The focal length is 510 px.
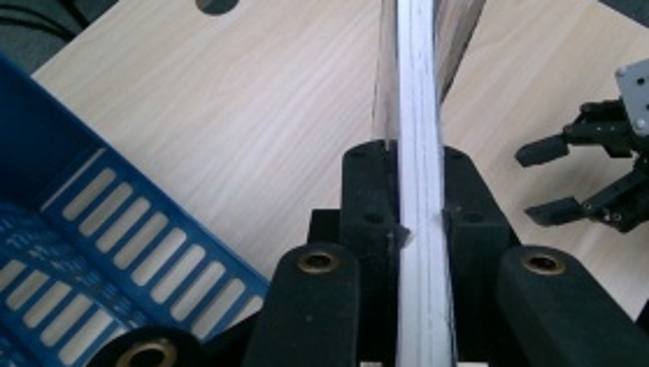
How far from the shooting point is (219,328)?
0.435m

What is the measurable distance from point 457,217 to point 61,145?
46.6 cm

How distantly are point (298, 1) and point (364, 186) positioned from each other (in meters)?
0.497

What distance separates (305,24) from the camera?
537 mm

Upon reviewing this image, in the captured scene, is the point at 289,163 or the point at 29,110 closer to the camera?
the point at 29,110

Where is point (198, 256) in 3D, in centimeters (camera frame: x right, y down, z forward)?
(-11.0, 6.4, 46.0)

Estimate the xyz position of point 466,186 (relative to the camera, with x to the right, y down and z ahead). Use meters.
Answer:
(0.026, 0.001, 0.091)

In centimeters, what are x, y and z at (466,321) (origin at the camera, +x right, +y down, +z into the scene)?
(2.3, 2.3, 8.2)

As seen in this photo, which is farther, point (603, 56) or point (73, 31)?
point (73, 31)

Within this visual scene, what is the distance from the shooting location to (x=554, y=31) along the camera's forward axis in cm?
50.9

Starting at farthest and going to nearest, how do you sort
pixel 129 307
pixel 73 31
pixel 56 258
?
pixel 73 31, pixel 129 307, pixel 56 258

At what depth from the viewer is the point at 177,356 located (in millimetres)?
63

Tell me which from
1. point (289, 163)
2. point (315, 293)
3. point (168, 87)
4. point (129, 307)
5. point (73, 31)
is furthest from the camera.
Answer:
point (73, 31)

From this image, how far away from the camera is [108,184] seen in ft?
1.606

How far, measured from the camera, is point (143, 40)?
1.797 ft

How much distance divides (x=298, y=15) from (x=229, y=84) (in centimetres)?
10.9

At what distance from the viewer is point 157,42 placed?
54.4 cm

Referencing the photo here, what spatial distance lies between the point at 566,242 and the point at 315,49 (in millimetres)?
308

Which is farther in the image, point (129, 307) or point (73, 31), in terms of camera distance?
point (73, 31)

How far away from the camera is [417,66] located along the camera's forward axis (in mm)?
89

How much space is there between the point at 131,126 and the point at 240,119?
0.109m

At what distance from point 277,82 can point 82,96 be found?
0.201 meters

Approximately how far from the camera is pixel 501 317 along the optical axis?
0.077 meters
